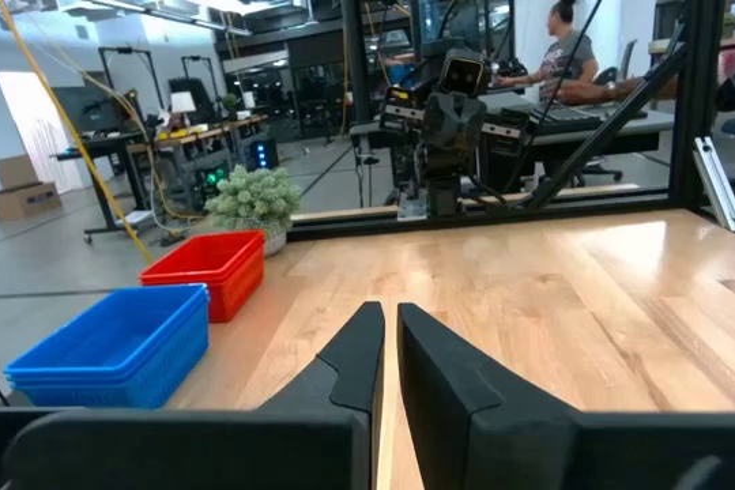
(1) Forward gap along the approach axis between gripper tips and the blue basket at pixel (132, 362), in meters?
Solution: 0.198
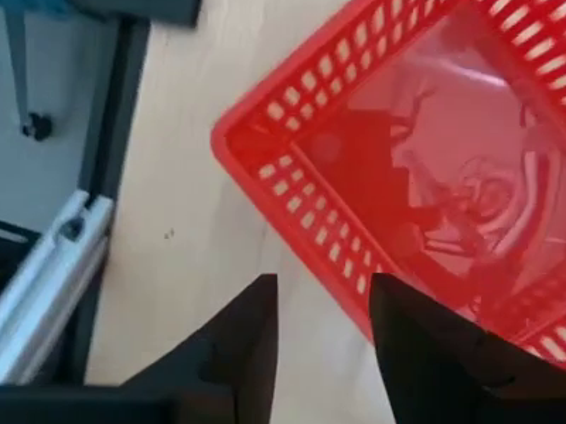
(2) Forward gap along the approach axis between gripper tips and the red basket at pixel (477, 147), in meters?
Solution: 0.088
